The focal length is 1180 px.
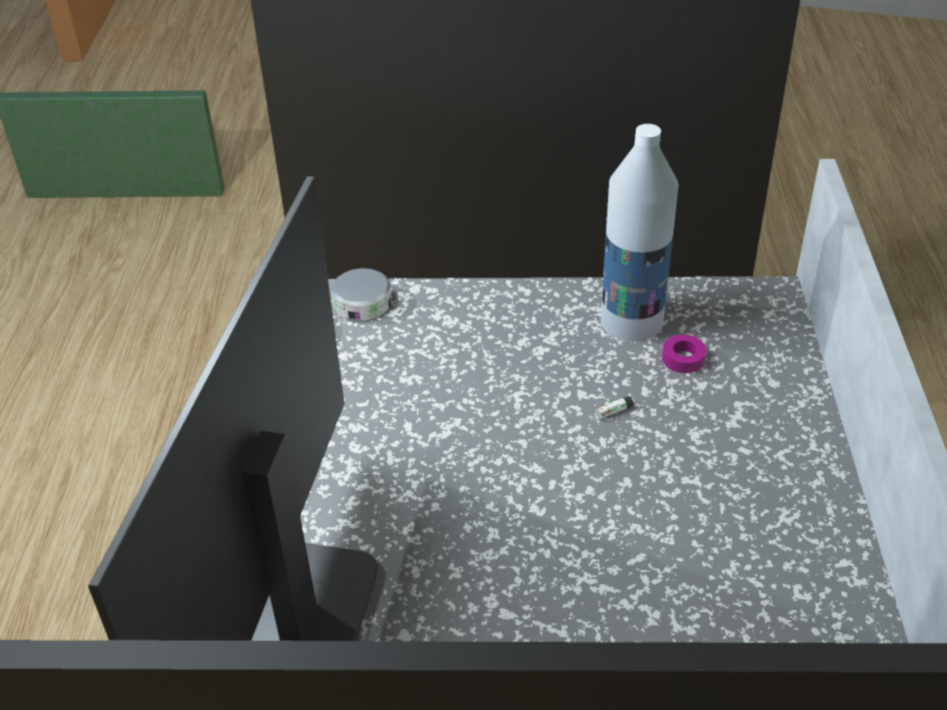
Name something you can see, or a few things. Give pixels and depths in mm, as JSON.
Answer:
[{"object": "battery", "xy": [614, 407], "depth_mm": 1533}]

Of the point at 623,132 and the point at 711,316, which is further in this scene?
the point at 623,132

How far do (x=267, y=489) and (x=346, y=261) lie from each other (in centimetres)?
109.7

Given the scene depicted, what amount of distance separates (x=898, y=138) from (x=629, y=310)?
2.00 metres

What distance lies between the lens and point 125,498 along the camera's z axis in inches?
92.40

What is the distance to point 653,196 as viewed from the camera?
149.1 cm

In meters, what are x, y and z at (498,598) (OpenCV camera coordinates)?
(0.028, 0.274, 1.327)

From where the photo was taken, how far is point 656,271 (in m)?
1.57

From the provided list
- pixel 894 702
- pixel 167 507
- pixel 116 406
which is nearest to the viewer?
pixel 894 702

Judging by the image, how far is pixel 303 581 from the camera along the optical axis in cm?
125.5

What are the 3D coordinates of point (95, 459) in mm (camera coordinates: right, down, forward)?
(-776, 216, 2428)

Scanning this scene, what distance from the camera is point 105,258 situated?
294.2cm

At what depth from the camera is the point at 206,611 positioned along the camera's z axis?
1055 mm

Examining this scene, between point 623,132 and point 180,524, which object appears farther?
point 623,132

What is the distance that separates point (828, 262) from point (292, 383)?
77.0cm

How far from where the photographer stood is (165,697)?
0.72 metres

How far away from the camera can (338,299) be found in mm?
1680

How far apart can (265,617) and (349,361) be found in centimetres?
43.3
